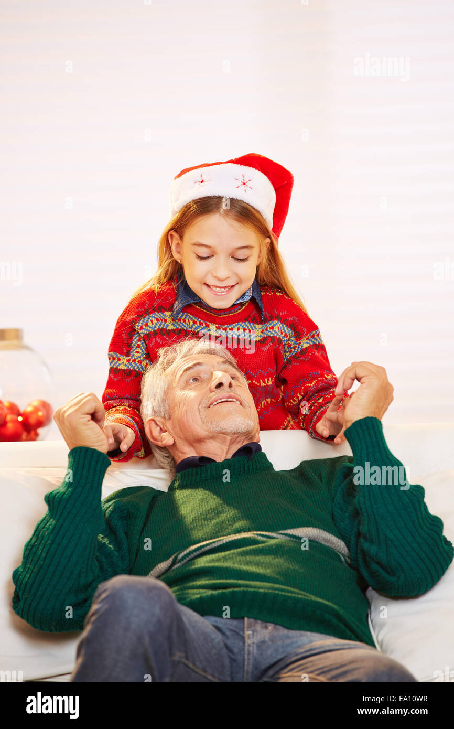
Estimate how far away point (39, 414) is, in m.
2.498
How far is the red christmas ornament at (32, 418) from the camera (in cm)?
244.1
